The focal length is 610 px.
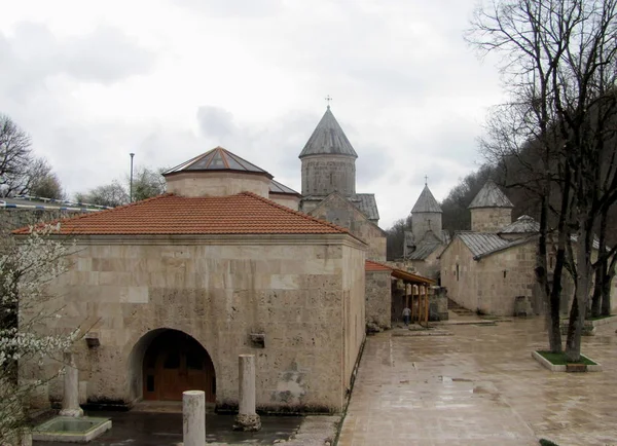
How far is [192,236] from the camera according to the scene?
1346 centimetres

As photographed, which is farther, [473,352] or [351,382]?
[473,352]

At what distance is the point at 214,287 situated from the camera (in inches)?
529

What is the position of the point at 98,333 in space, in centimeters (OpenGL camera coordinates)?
(-469, -247, -1366)

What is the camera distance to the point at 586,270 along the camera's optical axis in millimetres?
18734

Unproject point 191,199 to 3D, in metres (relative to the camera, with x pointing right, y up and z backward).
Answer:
(-2.96, 0.59, -15.51)

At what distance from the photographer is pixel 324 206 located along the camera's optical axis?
34812mm

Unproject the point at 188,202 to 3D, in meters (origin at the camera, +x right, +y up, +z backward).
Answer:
(-3.00, 0.50, -15.31)

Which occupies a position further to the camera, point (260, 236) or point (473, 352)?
point (473, 352)

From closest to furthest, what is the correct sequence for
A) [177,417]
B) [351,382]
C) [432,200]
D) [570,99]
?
[177,417] < [351,382] < [570,99] < [432,200]

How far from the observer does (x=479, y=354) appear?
851 inches

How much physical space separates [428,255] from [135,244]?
4088 centimetres

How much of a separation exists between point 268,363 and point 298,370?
2.18 feet

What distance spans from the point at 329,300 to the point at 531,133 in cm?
1006

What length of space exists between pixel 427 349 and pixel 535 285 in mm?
14983

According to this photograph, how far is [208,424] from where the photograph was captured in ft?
40.4

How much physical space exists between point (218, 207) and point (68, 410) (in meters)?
5.58

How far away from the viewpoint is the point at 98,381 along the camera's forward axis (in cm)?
1357

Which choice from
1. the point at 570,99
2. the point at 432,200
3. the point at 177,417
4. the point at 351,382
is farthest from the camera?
the point at 432,200

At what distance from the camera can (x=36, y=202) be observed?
29.5 m

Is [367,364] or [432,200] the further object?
[432,200]

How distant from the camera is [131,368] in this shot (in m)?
13.7

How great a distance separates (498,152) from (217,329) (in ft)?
38.8
